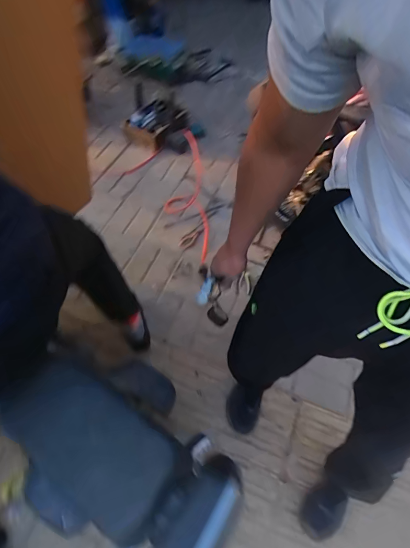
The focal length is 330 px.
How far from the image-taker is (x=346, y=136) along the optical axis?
481 mm

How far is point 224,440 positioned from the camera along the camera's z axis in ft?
3.47

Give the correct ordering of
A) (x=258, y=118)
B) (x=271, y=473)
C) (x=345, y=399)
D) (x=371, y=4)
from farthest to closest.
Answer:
(x=345, y=399) → (x=271, y=473) → (x=258, y=118) → (x=371, y=4)

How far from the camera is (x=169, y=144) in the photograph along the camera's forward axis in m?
1.68

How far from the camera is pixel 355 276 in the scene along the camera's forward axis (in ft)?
1.67

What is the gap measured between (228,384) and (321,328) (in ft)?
2.16

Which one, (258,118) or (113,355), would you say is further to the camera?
(113,355)

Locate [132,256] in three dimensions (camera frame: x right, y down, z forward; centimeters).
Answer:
(-29.3, -7.0, 134.2)

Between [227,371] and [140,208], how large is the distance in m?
0.79

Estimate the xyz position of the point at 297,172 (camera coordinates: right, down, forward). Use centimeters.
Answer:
(12.6, -13.7, 45.3)

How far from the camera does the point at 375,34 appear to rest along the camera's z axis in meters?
0.18

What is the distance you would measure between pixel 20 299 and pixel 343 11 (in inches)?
17.34

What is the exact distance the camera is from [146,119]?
5.405ft

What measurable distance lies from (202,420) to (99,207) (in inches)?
37.72

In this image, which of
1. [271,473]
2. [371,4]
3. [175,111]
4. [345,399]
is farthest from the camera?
[175,111]

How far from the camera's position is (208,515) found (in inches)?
12.96

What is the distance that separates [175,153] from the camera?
1651mm

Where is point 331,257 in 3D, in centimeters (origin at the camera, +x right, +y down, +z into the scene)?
(19.1, -2.5, 50.4)

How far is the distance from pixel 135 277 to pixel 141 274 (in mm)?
27

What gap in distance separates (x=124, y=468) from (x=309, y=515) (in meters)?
0.63

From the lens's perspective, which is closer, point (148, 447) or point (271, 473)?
point (148, 447)

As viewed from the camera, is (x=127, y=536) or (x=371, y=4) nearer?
(x=371, y=4)

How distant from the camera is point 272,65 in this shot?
0.32 meters
